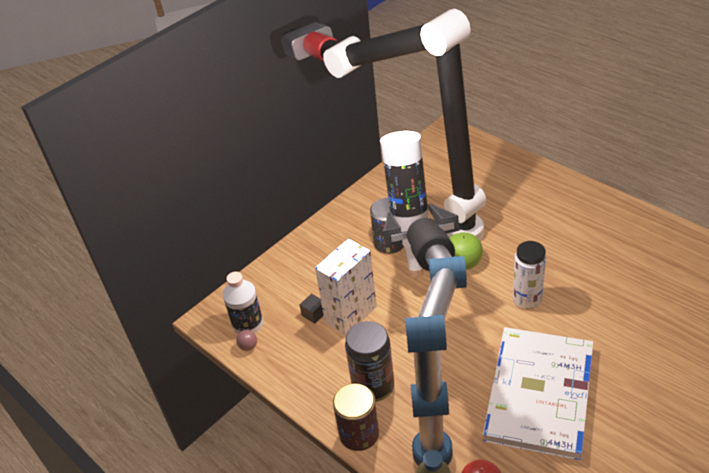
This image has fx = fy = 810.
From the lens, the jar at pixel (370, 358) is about 1.4 m away.
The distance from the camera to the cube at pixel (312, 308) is 1.7 m.
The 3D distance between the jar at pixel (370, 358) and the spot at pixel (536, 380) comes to 0.3 m.
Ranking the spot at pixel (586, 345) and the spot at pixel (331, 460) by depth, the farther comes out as the spot at pixel (331, 460).
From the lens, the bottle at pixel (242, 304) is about 1.6 m away.
